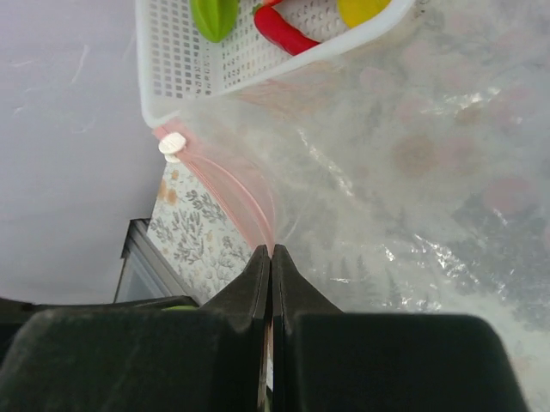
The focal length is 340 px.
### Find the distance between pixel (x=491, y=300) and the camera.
roughly 27.1 cm

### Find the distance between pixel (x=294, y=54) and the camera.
roughly 36.4 cm

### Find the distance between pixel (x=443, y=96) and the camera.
roughly 29.2 cm

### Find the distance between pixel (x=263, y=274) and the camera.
roughly 10.7 cm

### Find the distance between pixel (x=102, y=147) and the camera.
roughly 54.6 cm

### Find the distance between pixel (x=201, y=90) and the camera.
roughly 46.8 cm

